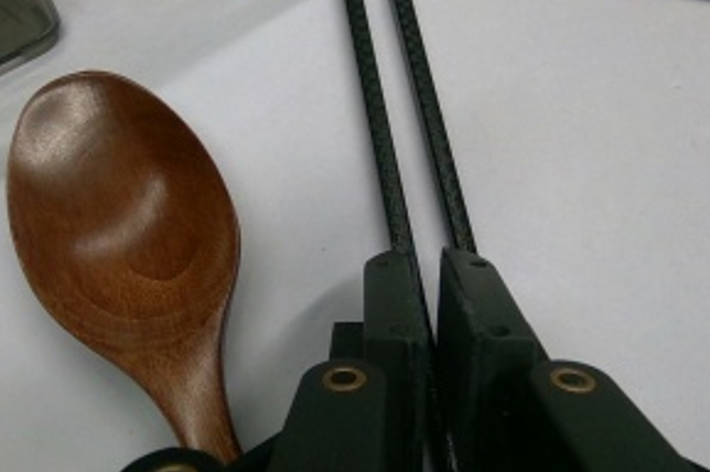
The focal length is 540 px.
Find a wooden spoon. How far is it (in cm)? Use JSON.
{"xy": [121, 229], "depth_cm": 10.8}
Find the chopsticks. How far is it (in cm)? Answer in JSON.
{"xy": [428, 114], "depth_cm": 14.3}
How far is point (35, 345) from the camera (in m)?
0.11
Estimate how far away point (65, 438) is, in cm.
10.1
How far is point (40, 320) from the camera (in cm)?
11.1
